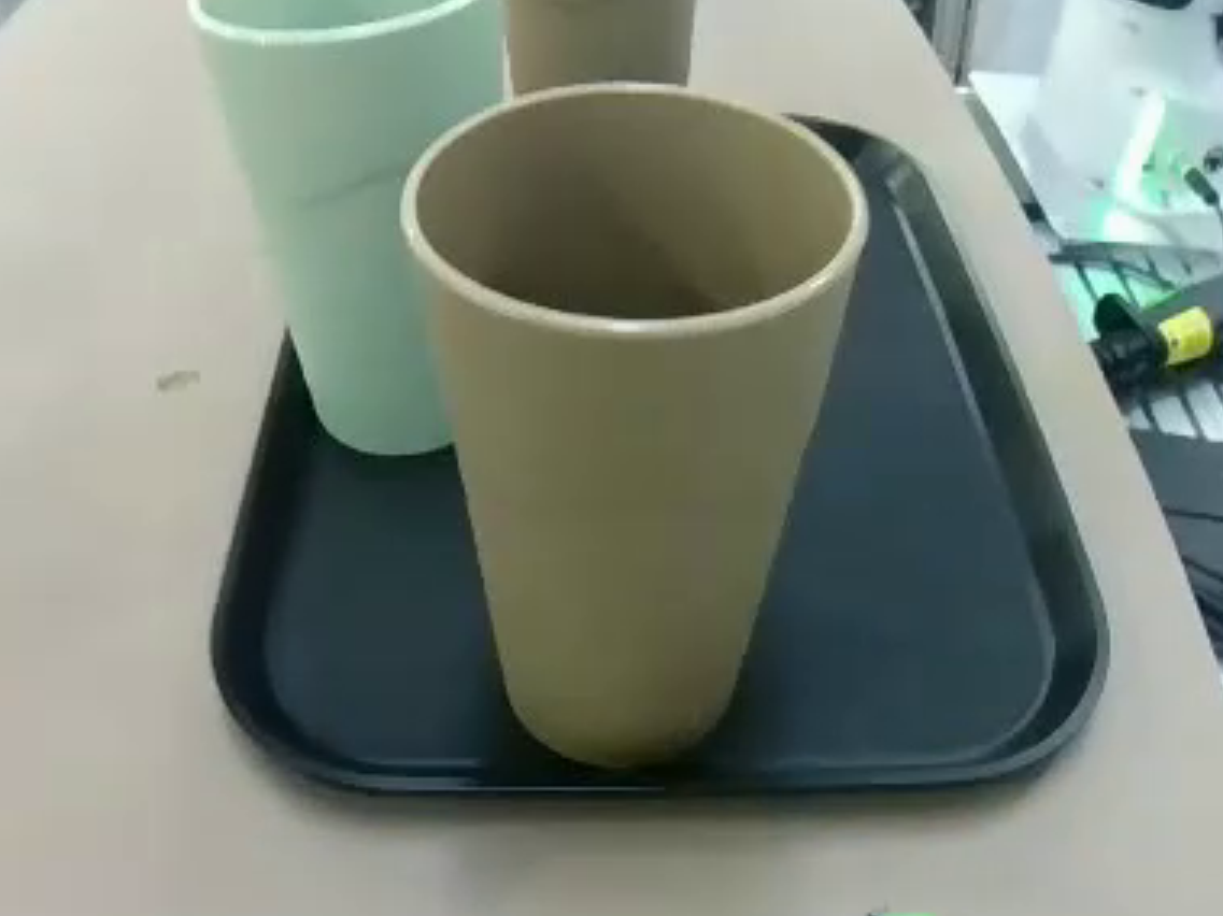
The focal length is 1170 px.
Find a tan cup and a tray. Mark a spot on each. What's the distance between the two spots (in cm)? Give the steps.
Tan cup: pixel (634, 253), depth ~ 26.1 cm
Tray: pixel (930, 640), depth ~ 32.9 cm
Difference across the image ~ 13.5 cm
Depth difference = 32.9 - 26.1 = 6.8 cm
Total distance = sqrt(difference across the image**2 + depth difference**2) = sqrt(13.5**2 + 6.8**2) = 15.1 cm
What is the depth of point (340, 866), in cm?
29.7
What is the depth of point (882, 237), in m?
0.460
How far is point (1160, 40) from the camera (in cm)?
62.8
